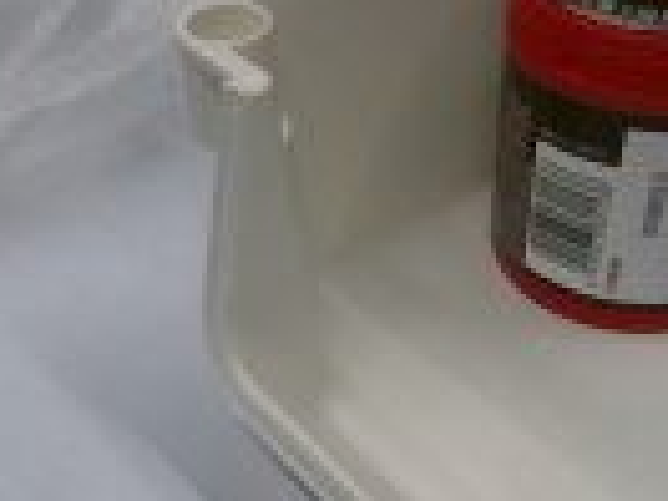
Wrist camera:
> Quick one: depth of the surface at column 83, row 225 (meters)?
about 0.297 m
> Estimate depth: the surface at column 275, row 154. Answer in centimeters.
about 20.5 cm
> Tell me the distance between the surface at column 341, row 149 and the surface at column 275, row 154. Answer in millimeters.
about 54 mm
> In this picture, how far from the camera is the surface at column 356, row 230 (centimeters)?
about 27.3 cm
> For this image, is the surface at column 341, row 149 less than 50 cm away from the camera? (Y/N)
Y
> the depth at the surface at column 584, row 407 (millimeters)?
about 243 mm
